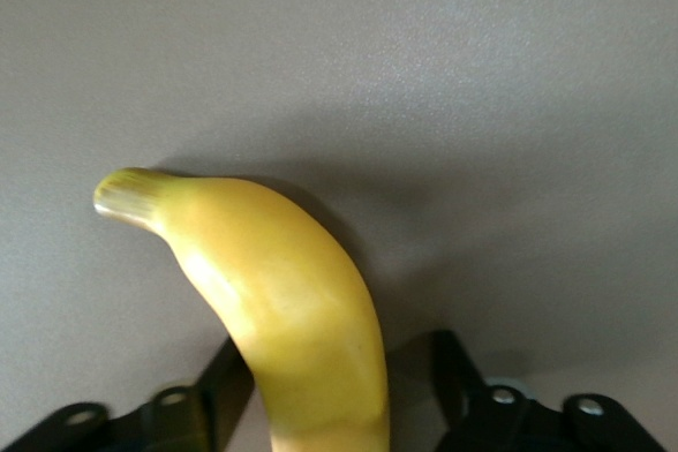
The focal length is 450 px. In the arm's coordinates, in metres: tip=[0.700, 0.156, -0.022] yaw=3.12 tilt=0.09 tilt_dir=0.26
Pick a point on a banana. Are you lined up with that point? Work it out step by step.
Banana: pixel (288, 302)
Where the gripper would land: (344, 349)
Gap right in the image ≈ -0.007 m
Gap up in the image ≈ 0.035 m
Image right, in the arm's axes = (cos(yaw), sin(yaw)) = (cos(3.12), sin(3.12)) = (-1.000, 0.022)
Image up, in the arm's axes = (-sin(yaw), cos(yaw)) = (-0.022, -1.000)
Move = gap right * image right + gap up * image up = -0.007 * (-1.000, 0.022) + 0.035 * (-0.022, -1.000) = (0.006, -0.035) m
Goal = tip + move = (0.700, 0.156) + (0.006, -0.035) = (0.706, 0.121) m
Length of the move = sqrt(0.006^2 + (-0.035)^2) = 0.036 m
Lined up (within 0.02 m)? 0.036 >= 0.02, so no
